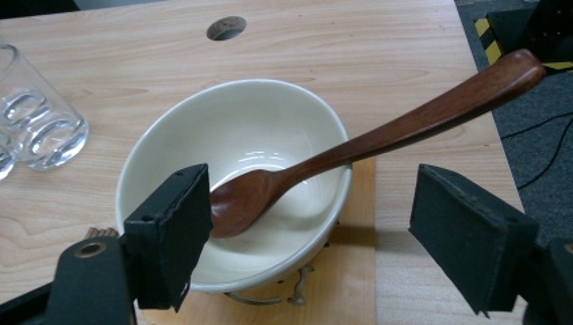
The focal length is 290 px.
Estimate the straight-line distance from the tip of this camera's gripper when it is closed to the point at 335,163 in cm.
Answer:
2.9

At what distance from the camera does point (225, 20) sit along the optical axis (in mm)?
362

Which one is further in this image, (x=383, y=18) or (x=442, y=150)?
(x=383, y=18)

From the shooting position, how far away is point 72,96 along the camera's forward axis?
0.328 metres

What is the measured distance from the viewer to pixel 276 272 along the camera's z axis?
0.114 m

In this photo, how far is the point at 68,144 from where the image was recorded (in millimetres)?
266

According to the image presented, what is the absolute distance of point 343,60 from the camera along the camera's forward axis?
0.918ft

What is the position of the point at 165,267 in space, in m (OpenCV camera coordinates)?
(-0.028, 0.024, 0.068)

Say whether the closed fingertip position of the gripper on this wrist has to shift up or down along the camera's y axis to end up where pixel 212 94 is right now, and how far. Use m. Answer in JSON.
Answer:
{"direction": "up", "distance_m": 0.049}

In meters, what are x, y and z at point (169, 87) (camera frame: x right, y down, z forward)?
(-0.121, -0.078, 0.305)

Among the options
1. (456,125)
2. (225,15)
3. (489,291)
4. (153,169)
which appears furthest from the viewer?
(225,15)

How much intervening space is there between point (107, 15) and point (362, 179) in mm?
446

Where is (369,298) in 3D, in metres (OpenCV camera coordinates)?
(0.047, 0.076, 0.163)

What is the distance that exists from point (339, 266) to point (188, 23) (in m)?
0.345

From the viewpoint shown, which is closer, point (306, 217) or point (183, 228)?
point (183, 228)

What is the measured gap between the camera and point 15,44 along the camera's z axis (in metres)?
0.429

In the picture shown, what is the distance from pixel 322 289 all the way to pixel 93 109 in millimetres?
294

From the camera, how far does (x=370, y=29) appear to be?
29.9cm

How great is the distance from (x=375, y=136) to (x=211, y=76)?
0.225 m

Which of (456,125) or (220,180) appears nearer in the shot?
(456,125)

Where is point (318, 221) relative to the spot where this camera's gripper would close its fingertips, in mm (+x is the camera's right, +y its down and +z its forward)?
(11, 29, 66)

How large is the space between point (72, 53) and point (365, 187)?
41.4 cm

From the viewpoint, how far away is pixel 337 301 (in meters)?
0.165

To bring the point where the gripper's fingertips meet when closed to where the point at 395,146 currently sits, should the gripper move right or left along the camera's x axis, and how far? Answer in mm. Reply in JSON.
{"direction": "right", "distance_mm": 37}

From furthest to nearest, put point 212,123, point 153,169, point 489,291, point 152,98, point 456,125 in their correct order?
point 152,98 > point 212,123 > point 153,169 > point 456,125 > point 489,291

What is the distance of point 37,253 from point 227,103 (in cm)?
18.8

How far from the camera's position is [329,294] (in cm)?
16.7
